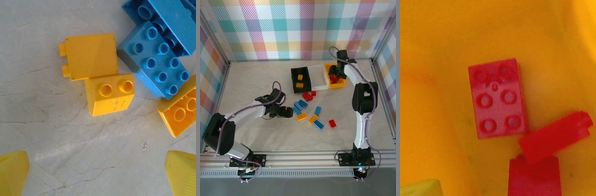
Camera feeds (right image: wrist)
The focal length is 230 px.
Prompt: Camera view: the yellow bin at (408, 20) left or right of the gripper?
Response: left

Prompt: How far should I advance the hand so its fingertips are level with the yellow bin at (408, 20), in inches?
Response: approx. 2.4 inches

